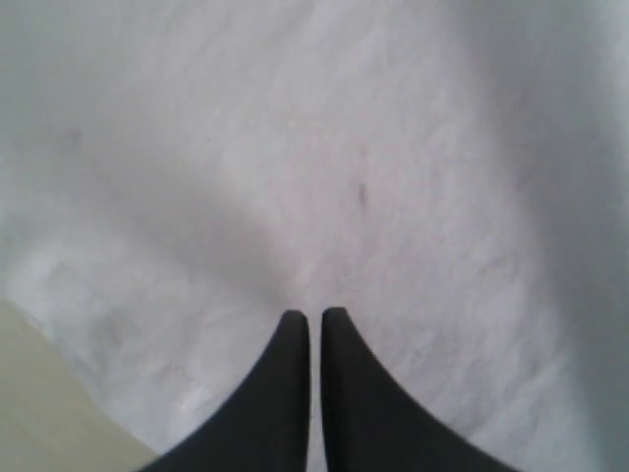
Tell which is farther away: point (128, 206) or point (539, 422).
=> Point (128, 206).
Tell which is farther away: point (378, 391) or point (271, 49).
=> Point (271, 49).
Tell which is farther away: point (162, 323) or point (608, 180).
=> Point (162, 323).
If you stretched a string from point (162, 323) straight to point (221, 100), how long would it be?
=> Around 70 mm.
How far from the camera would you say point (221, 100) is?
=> Around 137 mm.
